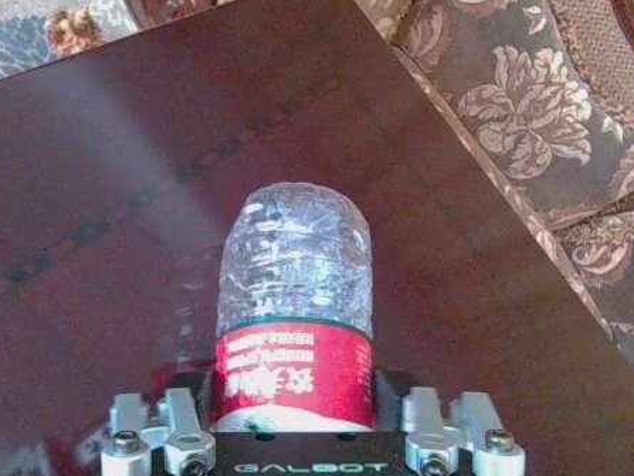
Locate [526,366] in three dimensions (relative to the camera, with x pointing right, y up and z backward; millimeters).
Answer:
(133, -82, -367)

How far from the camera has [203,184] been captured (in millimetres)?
269

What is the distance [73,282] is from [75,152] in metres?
0.06

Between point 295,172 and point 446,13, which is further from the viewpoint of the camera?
point 446,13

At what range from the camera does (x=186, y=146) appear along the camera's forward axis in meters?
0.27

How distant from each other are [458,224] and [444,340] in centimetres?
9.1

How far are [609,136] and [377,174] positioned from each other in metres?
1.10

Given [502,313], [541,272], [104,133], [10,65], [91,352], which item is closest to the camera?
[91,352]

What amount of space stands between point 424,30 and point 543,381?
1028 mm

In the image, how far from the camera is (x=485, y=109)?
1270 mm

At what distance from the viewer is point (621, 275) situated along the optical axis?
129.3cm

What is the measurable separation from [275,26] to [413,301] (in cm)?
19.0

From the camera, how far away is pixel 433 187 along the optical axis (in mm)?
385

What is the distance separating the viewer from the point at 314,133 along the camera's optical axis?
1.096ft

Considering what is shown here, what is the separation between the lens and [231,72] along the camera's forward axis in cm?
31.4

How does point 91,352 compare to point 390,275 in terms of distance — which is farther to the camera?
point 390,275

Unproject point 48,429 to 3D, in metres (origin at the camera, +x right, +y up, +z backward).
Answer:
(-0.093, -0.067, -0.183)

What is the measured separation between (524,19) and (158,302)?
3.879 ft

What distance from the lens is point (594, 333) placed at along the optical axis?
434mm

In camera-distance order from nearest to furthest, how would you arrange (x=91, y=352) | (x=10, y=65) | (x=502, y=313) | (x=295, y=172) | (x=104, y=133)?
(x=91, y=352), (x=104, y=133), (x=295, y=172), (x=502, y=313), (x=10, y=65)

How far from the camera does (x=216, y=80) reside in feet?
1.00

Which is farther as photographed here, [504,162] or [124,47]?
[504,162]

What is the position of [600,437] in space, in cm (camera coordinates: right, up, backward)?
(18.8, -13.3, -38.6)
